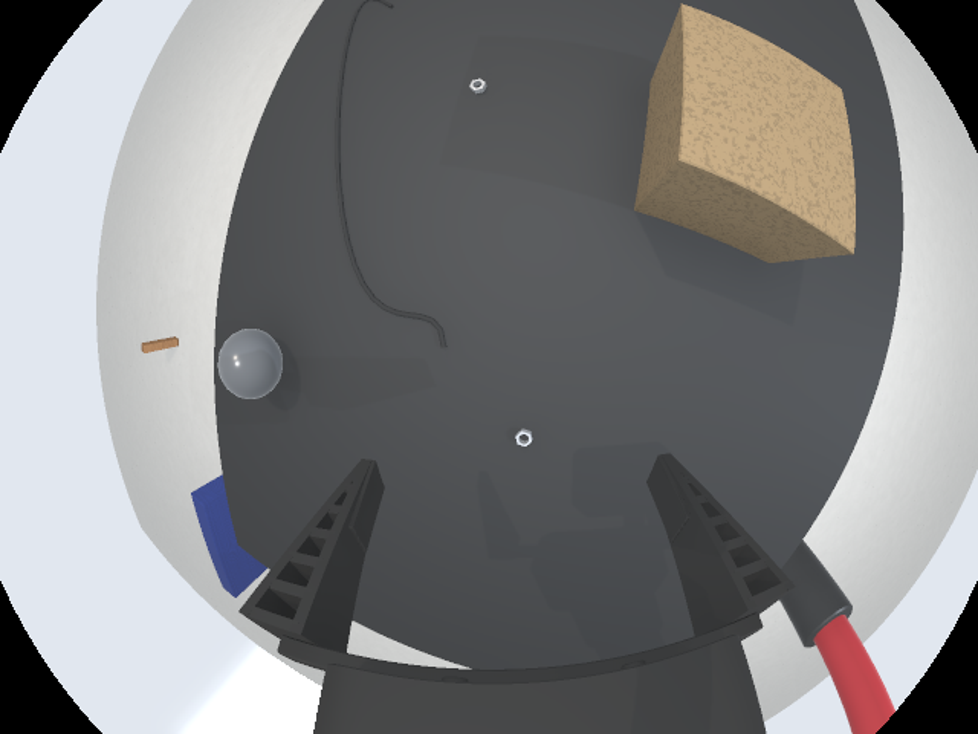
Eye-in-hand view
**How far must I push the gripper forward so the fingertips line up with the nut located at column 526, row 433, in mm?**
Roughly 79 mm

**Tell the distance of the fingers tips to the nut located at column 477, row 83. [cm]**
Roughly 24.1 cm

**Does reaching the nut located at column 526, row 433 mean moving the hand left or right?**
Right

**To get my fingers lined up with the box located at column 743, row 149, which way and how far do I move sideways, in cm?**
Right: 9.1 cm

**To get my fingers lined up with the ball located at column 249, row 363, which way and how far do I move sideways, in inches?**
Left: 7.3 in

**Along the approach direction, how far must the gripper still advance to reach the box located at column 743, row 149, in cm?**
Roughly 3.7 cm

